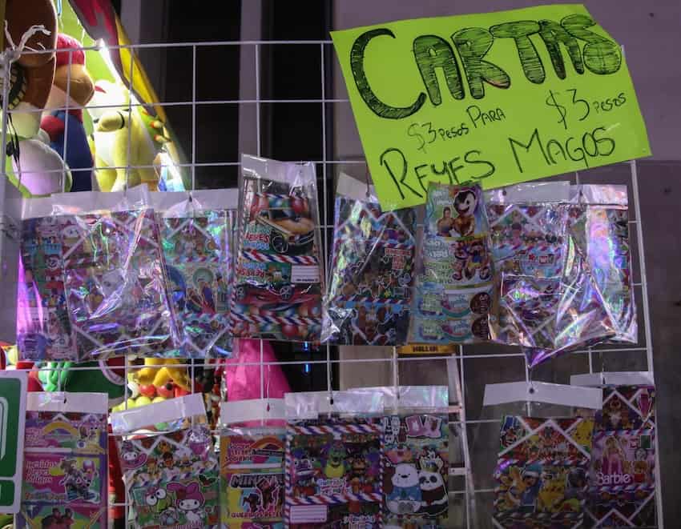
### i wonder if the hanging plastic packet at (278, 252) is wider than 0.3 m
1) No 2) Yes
1

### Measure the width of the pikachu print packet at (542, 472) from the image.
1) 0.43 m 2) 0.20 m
2

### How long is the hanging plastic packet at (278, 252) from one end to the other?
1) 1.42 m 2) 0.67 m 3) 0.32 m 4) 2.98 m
3

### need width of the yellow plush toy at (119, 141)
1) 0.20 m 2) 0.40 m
1

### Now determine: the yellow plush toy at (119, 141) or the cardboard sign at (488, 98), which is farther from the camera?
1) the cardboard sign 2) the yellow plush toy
2

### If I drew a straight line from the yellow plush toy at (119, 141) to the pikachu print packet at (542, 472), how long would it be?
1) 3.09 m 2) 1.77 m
2

